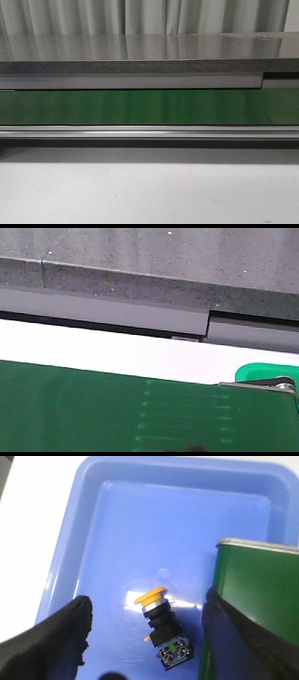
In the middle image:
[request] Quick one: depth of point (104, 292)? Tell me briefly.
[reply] Maybe 0.591m.
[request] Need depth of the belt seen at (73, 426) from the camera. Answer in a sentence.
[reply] The depth is 0.376m.
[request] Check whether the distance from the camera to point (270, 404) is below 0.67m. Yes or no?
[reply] Yes
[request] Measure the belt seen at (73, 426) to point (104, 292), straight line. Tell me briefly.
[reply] About 0.253m.
